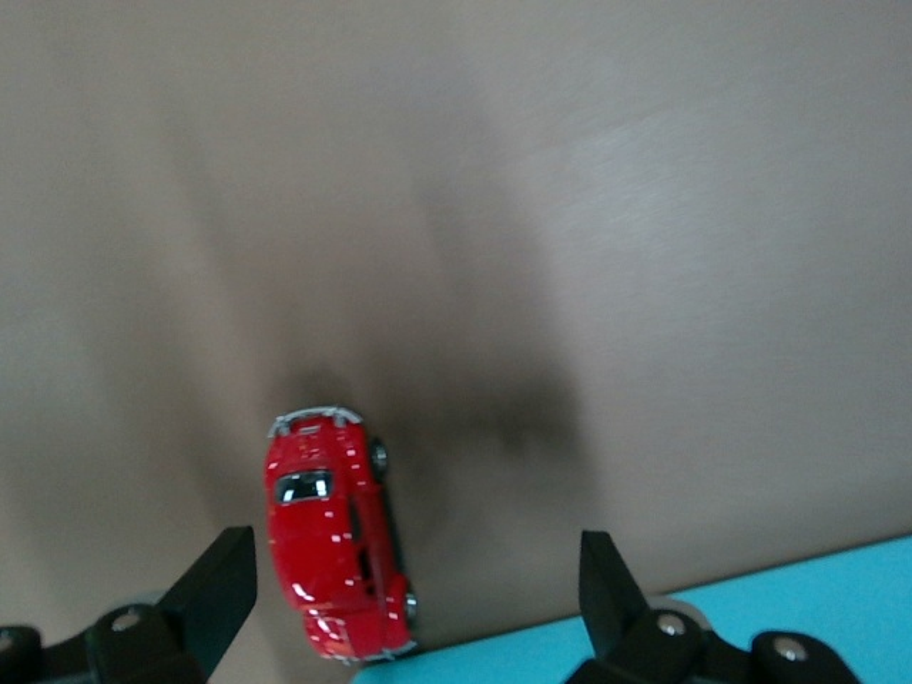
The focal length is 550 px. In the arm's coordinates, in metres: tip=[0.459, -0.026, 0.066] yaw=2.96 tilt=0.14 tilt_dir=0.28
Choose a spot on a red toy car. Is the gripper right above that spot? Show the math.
Red toy car: pixel (337, 559)
Spot straight below the gripper: (450, 463)
Gap right in the picture ~ -0.037 m
Gap up in the picture ~ -0.023 m
Picture right, in the arm's axes = (cos(yaw), sin(yaw)) = (cos(2.96), sin(2.96)) = (-0.984, 0.181)
Picture up, in the arm's axes = (-sin(yaw), cos(yaw)) = (-0.181, -0.984)
Move = gap right * picture right + gap up * picture up = -0.037 * (-0.984, 0.181) + (-0.023) * (-0.181, -0.984) = (0.041, 0.016) m
Goal = tip + move = (0.459, -0.026) + (0.041, 0.016) = (0.500, -0.010) m
Distance to move = sqrt(0.041**2 + 0.016**2) = 0.044 m
Lined up (within 0.02 m)? 0.044 >= 0.02, so no
